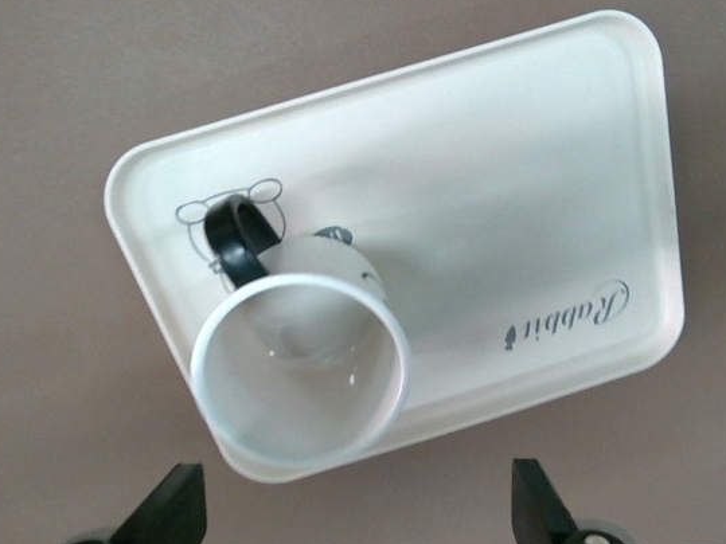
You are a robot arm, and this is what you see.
Who is nearer to the camera, the point at <504, 335> or the point at <195, 62>? point at <195, 62>
If I'm looking through this camera, how far away is the point at <463, 229> in centimeters? Roughly is fine. 30
Is the point at <589, 472> less than 17 cm from the camera? no
Work out how far the point at <70, 229> is from the camera's viewpoint. Report lengths in centimeters. Roughly is fine. 29
From where this photo was taken, how far away is the point at <24, 2> in centimeters? Roughly is fine. 26
How far does the camera sit from the point at <24, 306> in centimeters? Roughly is fine. 30
How far does the point at <195, 62> sit from the point at <589, 472> in centimeters? Roughly is fine. 37
